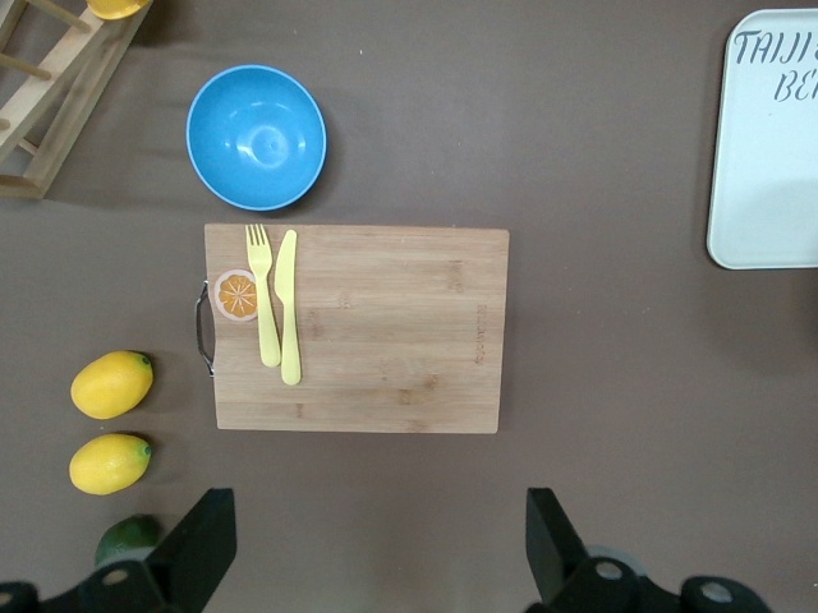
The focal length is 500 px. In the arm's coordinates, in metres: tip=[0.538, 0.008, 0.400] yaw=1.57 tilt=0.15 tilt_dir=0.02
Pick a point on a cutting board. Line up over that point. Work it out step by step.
Cutting board: at (401, 305)
Where the gripper would land: (402, 285)
Error right in the picture ≈ -0.001 m
Error up in the picture ≈ -0.022 m
Picture right, in the arm's axes = (cos(yaw), sin(yaw)) = (cos(1.57), sin(1.57)) = (0.001, 1.000)
Picture up, in the arm's axes = (-sin(yaw), cos(yaw)) = (-1.000, 0.001)
Move = error right × picture right + error up × picture up = -0.001 × (0.001, 1.000) + (-0.022) × (-1.000, 0.001) = (0.022, -0.001) m
Goal = tip + move = (0.538, 0.008) + (0.022, -0.001) = (0.560, 0.007) m
Distance to move = √(0.022² + (-0.001)²) = 0.022 m
Already lined up (within 0.02 m)? 0.022 ≥ 0.02, so no
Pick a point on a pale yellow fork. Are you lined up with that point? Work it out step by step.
Pale yellow fork: at (260, 254)
Where the gripper would land: (402, 285)
Error right in the picture ≈ -0.153 m
Error up in the picture ≈ 0.038 m
Picture right, in the arm's axes = (cos(yaw), sin(yaw)) = (cos(1.57), sin(1.57)) = (0.001, 1.000)
Picture up, in the arm's axes = (-sin(yaw), cos(yaw)) = (-1.000, 0.001)
Move = error right × picture right + error up × picture up = -0.153 × (0.001, 1.000) + 0.038 × (-1.000, 0.001) = (-0.038, -0.153) m
Goal = tip + move = (0.538, 0.008) + (-0.038, -0.153) = (0.500, -0.145) m
Distance to move = √((-0.038)² + (-0.153)²) = 0.158 m
Lined up (within 0.02 m)? 0.158 ≥ 0.02, so no
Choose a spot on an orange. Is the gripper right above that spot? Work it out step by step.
Orange: at (237, 284)
Where the gripper would land: (402, 285)
Error right in the picture ≈ -0.181 m
Error up in the picture ≈ 0.006 m
Picture right, in the arm's axes = (cos(yaw), sin(yaw)) = (cos(1.57), sin(1.57)) = (0.001, 1.000)
Picture up, in the arm's axes = (-sin(yaw), cos(yaw)) = (-1.000, 0.001)
Move = error right × picture right + error up × picture up = -0.181 × (0.001, 1.000) + 0.006 × (-1.000, 0.001) = (-0.006, -0.181) m
Goal = tip + move = (0.538, 0.008) + (-0.006, -0.181) = (0.532, -0.173) m
Distance to move = √((-0.006)² + (-0.181)²) = 0.181 m
Lined up (within 0.02 m)? 0.181 ≥ 0.02, so no
